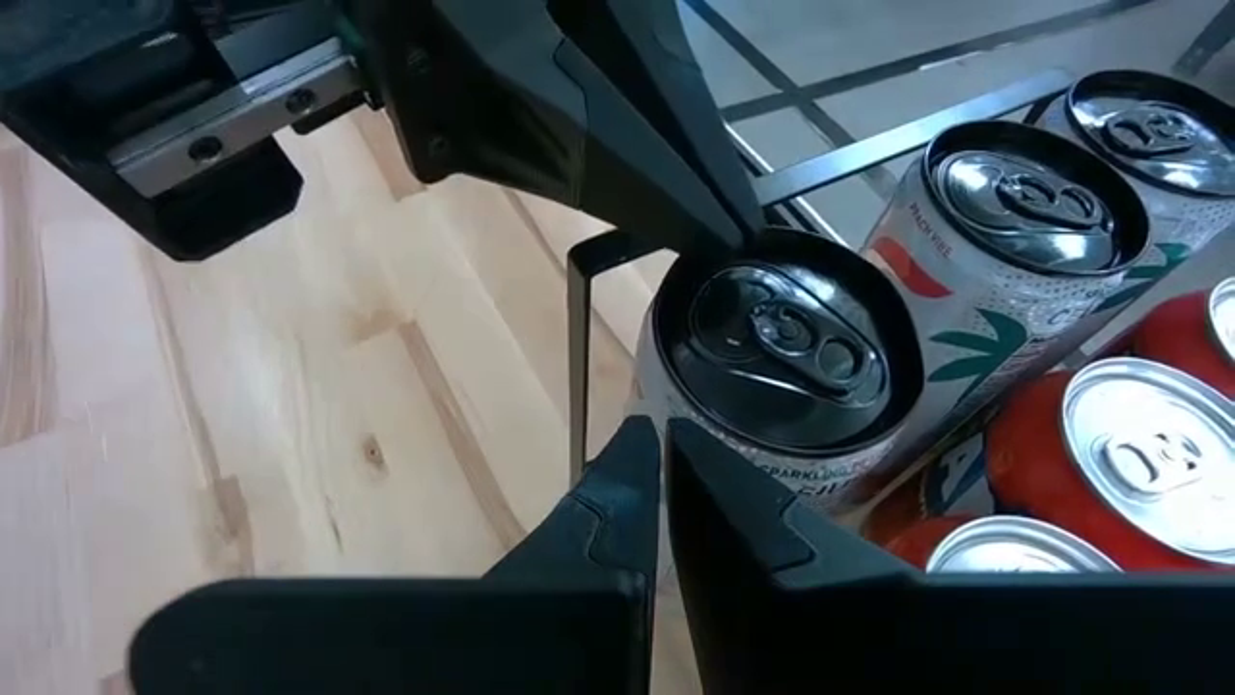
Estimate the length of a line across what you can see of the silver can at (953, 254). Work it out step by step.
True span ≈ 5.5 cm
Endpoints: (896, 196), (1047, 350)
Span in pixels = sqrt((1047 - 896)^2 + (350 - 196)^2) = 216 px
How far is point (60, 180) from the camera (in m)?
0.400
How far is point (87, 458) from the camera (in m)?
0.299
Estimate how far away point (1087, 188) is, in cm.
15.6
